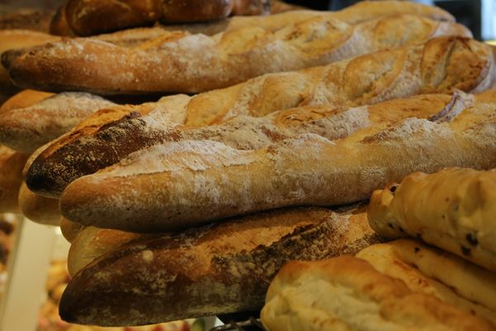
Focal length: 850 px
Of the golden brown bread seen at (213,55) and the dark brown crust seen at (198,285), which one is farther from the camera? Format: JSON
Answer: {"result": "golden brown bread"}
